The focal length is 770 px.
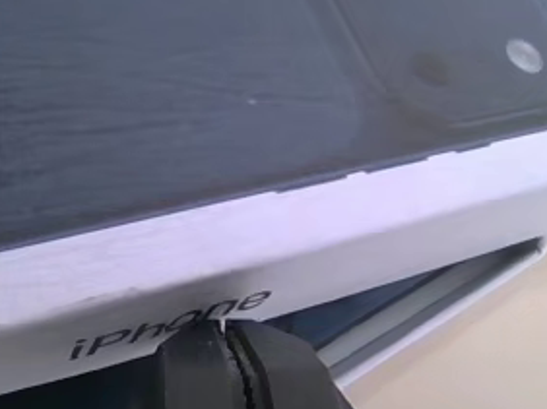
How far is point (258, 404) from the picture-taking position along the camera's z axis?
0.07 metres

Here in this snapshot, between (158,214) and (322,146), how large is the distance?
0.03 m

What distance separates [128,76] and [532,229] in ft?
0.25

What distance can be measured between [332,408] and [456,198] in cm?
5.0

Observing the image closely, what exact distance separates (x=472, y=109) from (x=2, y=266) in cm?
7.7

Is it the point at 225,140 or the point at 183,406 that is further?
the point at 225,140

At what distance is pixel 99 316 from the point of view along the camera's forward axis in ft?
0.28

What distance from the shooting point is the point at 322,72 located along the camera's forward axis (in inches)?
4.51

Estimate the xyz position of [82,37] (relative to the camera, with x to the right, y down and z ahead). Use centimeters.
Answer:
(-2.5, -2.2, 9.9)

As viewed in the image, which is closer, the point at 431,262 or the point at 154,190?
the point at 154,190

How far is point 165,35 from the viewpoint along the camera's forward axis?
0.10 metres

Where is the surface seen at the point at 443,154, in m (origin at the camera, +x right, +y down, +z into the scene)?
(0.024, -0.007, 0.117)

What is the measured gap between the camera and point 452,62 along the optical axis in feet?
0.42

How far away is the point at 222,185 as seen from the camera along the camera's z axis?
9.7cm

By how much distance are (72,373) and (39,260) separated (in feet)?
0.06

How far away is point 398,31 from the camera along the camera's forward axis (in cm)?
12.6

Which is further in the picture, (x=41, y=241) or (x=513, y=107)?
(x=513, y=107)

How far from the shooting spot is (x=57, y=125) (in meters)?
0.09

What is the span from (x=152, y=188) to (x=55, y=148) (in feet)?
0.04

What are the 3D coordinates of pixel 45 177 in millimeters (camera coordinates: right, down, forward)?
(-26, -3, 87)

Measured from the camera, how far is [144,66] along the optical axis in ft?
0.33
